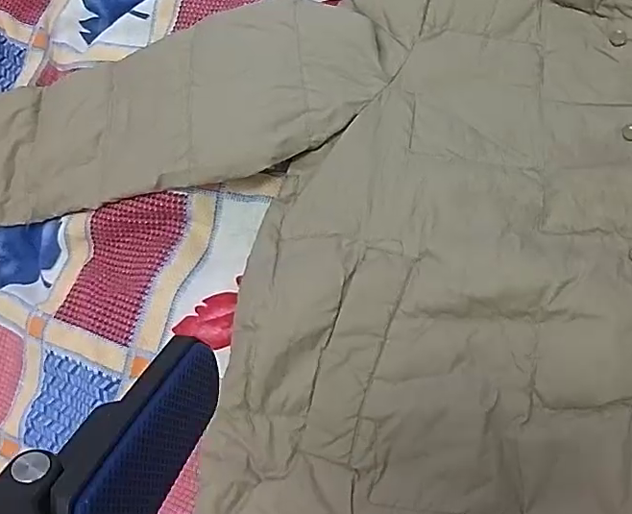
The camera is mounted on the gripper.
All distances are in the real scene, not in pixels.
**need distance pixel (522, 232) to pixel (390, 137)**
Estimated: 4.9 inches.

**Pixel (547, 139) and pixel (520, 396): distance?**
I'd say 7.5 inches.

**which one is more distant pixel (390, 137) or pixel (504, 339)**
I think pixel (390, 137).

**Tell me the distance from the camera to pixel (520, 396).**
Depth: 13.5 inches.

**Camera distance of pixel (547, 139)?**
Pixel (547, 139) sits about 16.0 inches away.

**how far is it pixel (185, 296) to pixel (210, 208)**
Somewhere around 2.9 inches.

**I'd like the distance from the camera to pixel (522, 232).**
It's 15.1 inches away.

